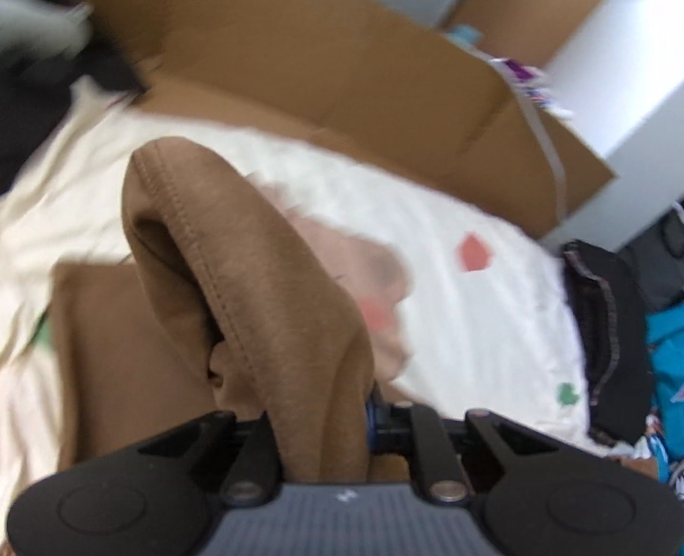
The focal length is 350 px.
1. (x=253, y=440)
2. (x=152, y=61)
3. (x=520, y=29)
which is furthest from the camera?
(x=520, y=29)

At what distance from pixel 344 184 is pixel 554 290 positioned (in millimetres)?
379

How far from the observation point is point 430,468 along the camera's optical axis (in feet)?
0.209

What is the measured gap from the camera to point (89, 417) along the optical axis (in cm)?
17.9

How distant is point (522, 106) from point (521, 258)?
0.250m

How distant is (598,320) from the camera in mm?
428

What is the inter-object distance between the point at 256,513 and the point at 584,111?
0.724 meters

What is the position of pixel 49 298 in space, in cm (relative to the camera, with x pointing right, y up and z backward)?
(-22.6, -1.0, -19.8)

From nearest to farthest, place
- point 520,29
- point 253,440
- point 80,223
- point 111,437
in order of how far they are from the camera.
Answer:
point 253,440
point 111,437
point 80,223
point 520,29

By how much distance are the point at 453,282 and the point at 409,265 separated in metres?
0.066

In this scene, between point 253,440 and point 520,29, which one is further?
point 520,29

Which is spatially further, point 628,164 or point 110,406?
point 628,164

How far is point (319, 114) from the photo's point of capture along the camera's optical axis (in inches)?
19.83

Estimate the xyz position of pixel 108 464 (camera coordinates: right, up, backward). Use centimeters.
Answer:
(-5.2, -4.0, -5.6)

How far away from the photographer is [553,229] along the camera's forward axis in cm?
56.7

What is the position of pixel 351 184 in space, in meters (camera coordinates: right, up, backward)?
(0.012, 0.124, -0.448)

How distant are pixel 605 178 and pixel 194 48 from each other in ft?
2.232

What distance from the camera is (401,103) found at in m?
0.479

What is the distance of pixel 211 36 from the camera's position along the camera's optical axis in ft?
1.297

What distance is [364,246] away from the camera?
0.377 m

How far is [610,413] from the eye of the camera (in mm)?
379

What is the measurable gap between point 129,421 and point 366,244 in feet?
0.955
